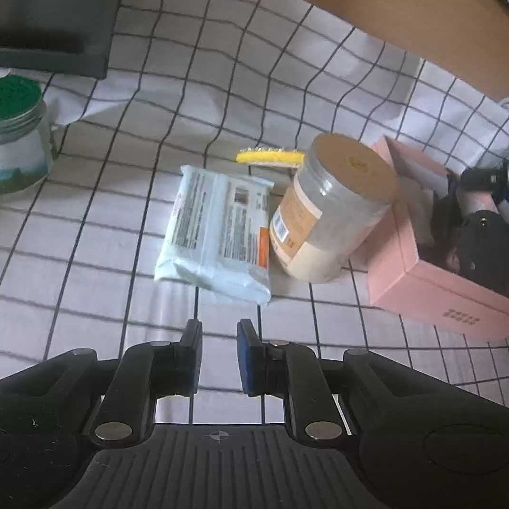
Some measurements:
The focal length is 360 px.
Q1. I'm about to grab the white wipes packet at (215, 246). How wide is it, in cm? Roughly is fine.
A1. 8

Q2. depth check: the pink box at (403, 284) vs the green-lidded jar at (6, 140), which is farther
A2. pink box

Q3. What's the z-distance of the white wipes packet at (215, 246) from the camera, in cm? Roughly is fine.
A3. 27

